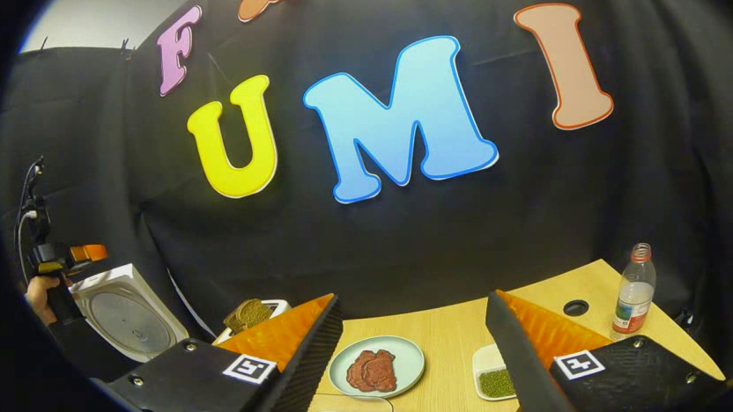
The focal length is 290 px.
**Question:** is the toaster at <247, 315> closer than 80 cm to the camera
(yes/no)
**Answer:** yes

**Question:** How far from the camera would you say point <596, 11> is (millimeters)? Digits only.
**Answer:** 290

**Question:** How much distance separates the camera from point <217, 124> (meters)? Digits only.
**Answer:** 0.647

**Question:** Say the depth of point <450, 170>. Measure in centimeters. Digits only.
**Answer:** 49.3

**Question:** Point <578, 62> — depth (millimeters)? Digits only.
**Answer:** 347

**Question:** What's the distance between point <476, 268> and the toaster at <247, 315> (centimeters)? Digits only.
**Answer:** 48.4

